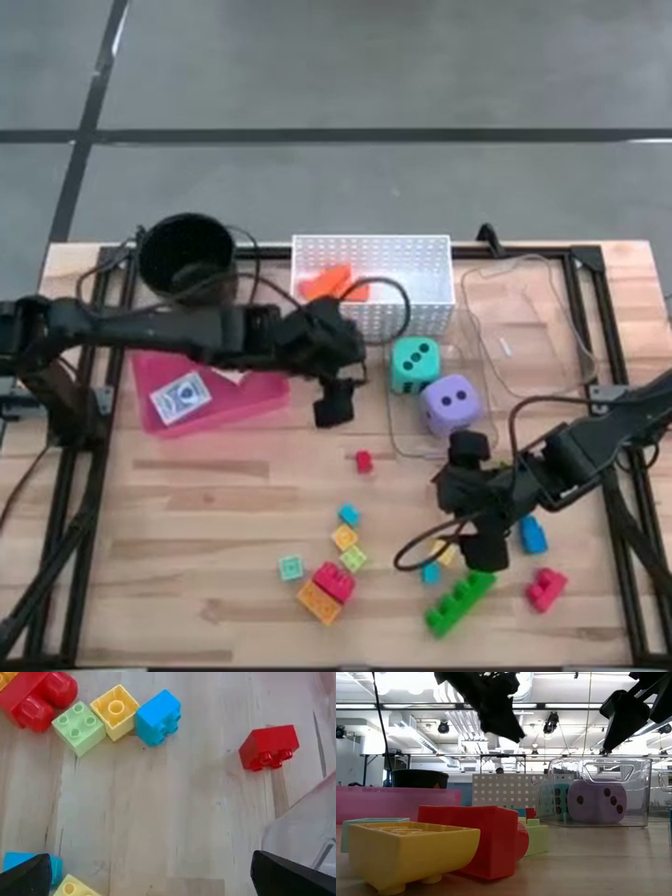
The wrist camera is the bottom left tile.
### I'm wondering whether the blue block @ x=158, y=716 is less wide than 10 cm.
Yes.

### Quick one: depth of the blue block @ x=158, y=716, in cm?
About 21.5 cm.

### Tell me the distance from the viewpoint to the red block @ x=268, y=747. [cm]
About 20.6 cm.

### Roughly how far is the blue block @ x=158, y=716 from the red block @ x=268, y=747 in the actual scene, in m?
About 0.086 m.

